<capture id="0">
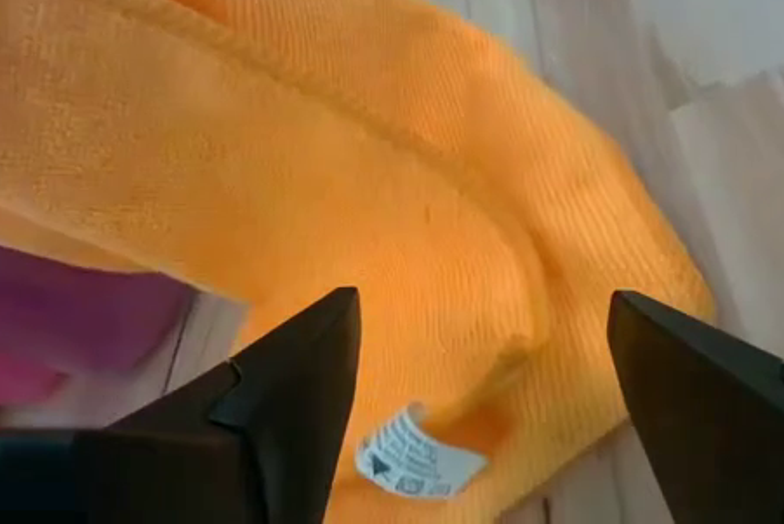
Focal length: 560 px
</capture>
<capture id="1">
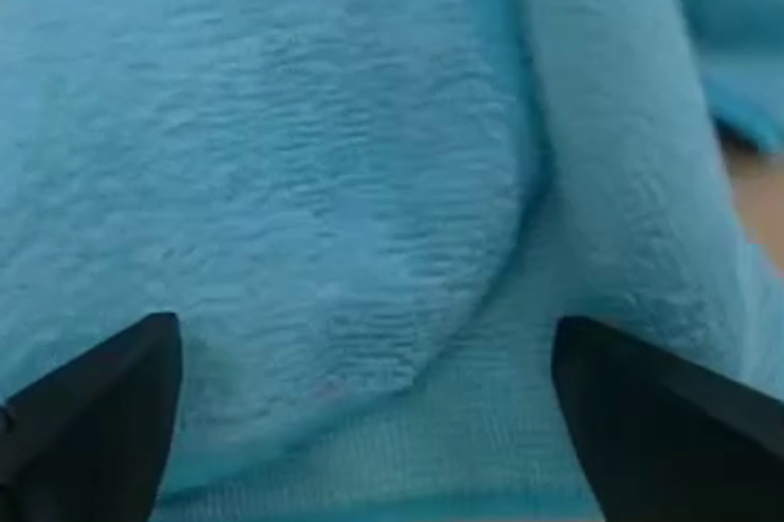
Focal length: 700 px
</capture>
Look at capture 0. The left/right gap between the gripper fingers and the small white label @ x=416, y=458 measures 0.015 m to the left.
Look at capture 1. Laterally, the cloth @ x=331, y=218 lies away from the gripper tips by 0.007 m to the left.
